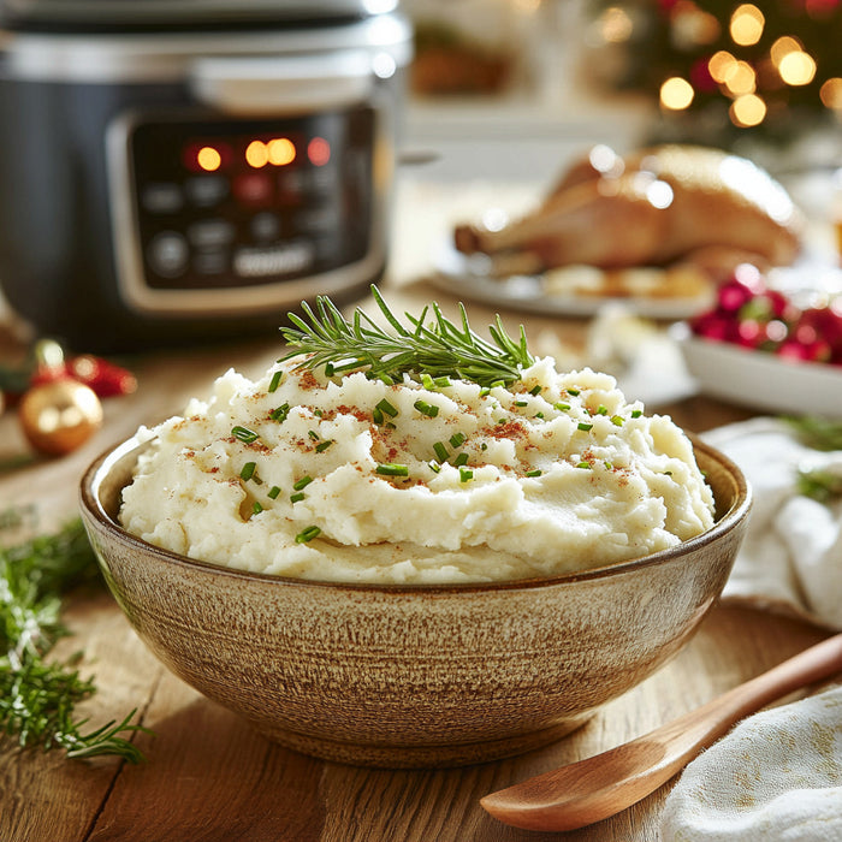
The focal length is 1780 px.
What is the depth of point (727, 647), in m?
0.726
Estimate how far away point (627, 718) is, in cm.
67.2
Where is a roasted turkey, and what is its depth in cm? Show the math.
Pixel: (650, 214)
Edges: (455, 231), (794, 205)
Apparent span = √((794 - 455)² + (231 - 205)²) = 340 px
Actual span ≈ 22.9 cm
Distance from the camera = focal length · actual span / apparent span = 1780 · 22.9 / 340 = 119.9 cm
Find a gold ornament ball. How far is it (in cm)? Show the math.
Pixel: (59, 416)
Edges: (22, 427), (100, 403)
Apparent span = √((100 - 22)² + (427 - 403)²) = 82 px
Actual span ≈ 4.2 cm
Distance from the camera = focal length · actual span / apparent span = 1780 · 4.2 / 82 = 91.2 cm
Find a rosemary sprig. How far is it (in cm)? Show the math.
Pixel: (403, 344)
Edges: (280, 330), (533, 359)
Apparent span = √((533 - 280)² + (359 - 330)²) = 255 px
Actual span ≈ 9.6 cm
Distance from the camera = focal length · actual span / apparent span = 1780 · 9.6 / 255 = 67.0 cm
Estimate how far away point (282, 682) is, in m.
0.596
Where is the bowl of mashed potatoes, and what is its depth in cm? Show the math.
Pixel: (413, 552)
Edges: (95, 547), (735, 552)
Apparent span = √((735 - 95)² + (552 - 547)²) = 640 px
Actual span ≈ 21.8 cm
Distance from the camera = focal length · actual span / apparent span = 1780 · 21.8 / 640 = 60.6 cm
